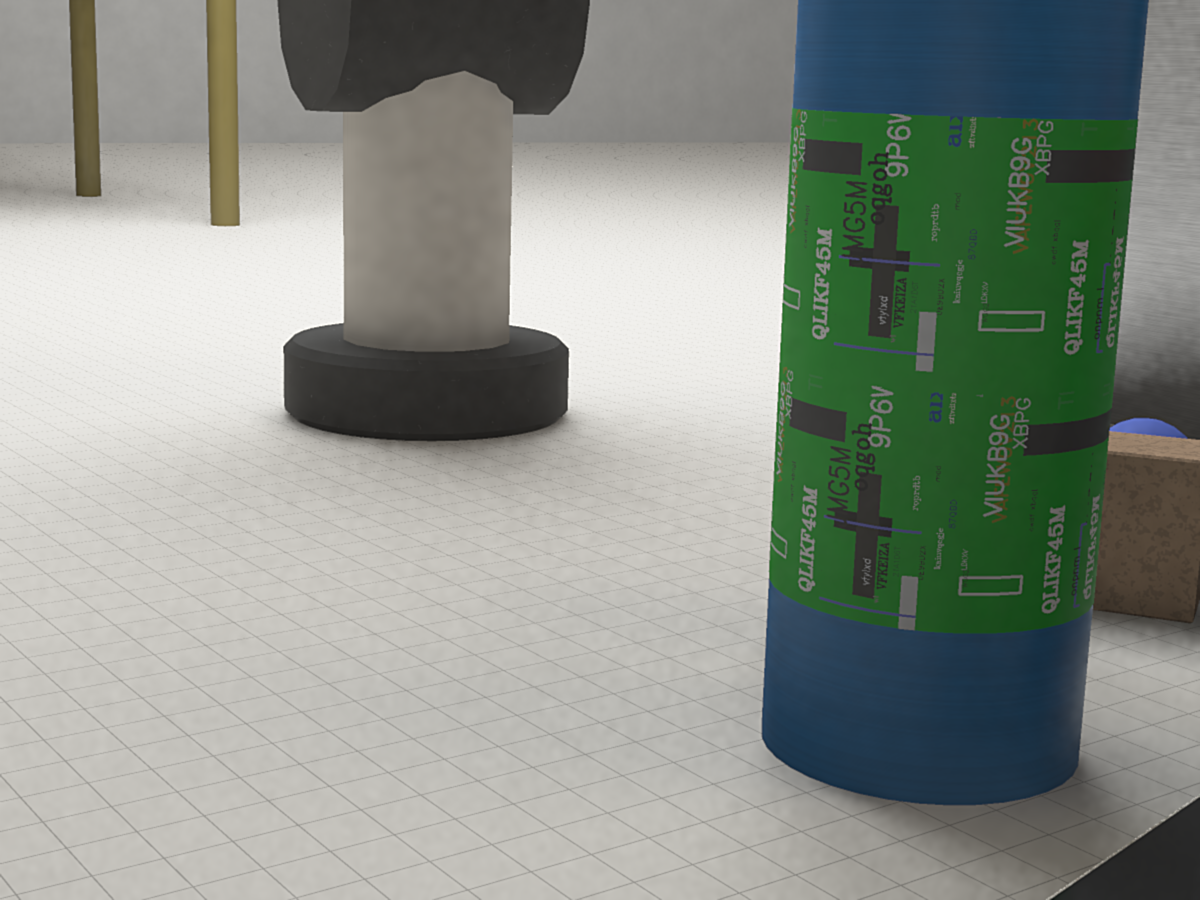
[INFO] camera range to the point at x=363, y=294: 30.1 inches
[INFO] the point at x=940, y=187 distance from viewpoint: 14.1 inches
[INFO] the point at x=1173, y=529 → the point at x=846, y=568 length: 7.0 inches
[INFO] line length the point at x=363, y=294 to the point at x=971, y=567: 17.3 inches
